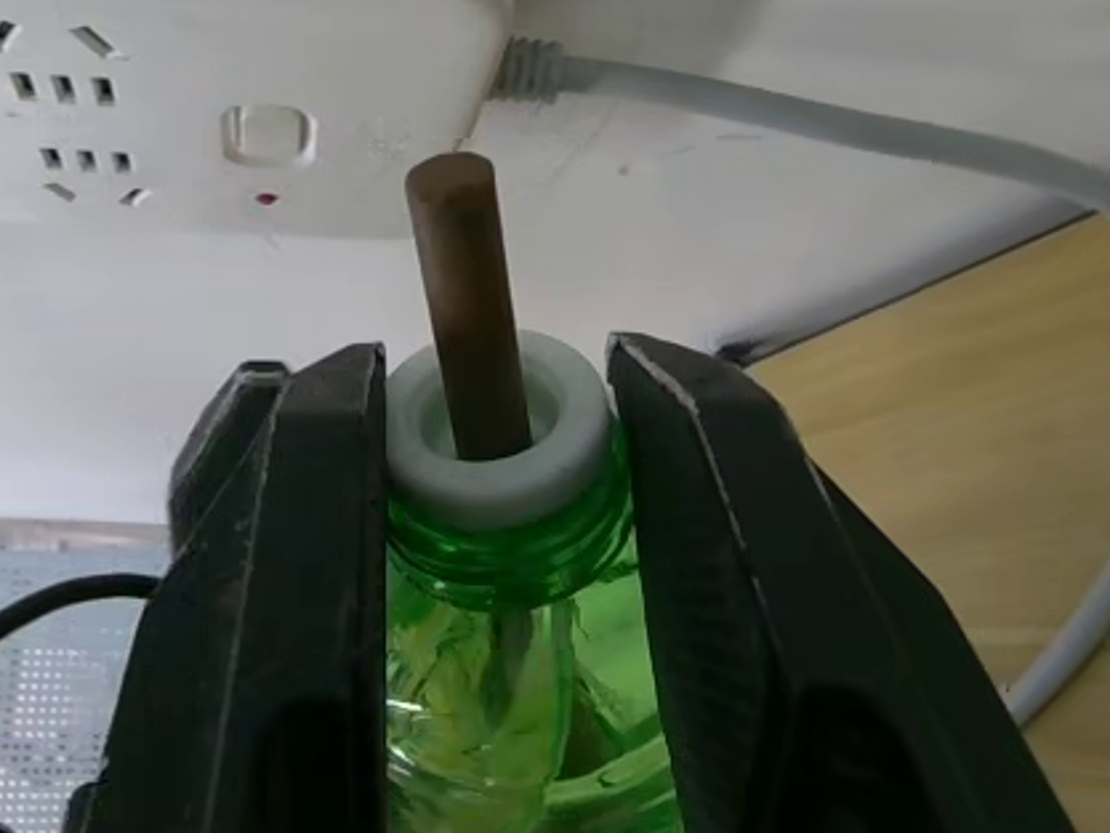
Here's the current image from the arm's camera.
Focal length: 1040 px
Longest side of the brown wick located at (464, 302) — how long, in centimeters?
2.7
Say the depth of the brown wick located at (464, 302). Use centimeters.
8.6
